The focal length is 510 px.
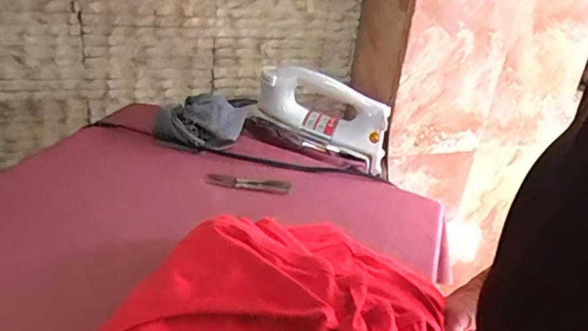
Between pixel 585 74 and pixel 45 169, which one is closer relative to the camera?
pixel 45 169

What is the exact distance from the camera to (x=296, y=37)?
0.923 meters

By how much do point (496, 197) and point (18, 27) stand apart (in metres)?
0.909

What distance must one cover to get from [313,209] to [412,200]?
13.9cm

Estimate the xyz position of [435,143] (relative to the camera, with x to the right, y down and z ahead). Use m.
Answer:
(0.256, -0.039, 0.926)

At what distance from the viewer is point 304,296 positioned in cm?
40.4

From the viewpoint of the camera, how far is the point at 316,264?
43.5cm

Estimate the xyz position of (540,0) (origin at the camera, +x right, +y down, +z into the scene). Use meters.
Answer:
(0.410, -0.275, 0.853)

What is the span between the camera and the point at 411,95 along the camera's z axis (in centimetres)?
85.9

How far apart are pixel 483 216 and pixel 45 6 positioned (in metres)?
0.882

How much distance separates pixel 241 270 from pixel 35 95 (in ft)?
1.807

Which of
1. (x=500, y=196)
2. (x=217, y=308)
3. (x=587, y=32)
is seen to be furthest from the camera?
(x=500, y=196)

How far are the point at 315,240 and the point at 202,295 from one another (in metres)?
0.146

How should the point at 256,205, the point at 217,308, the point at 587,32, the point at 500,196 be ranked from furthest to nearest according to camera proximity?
the point at 500,196, the point at 587,32, the point at 256,205, the point at 217,308

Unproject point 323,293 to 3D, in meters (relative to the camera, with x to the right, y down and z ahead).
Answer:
(0.024, 0.104, 0.414)

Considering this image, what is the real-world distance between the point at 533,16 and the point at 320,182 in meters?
0.501

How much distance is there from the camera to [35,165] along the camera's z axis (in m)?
0.551

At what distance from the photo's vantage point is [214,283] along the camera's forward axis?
15.65 inches

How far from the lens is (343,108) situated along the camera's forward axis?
3.373 ft

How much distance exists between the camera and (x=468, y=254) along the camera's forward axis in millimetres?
1093

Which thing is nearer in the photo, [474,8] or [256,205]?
[256,205]

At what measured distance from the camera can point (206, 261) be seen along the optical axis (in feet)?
1.357

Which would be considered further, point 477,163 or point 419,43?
point 477,163
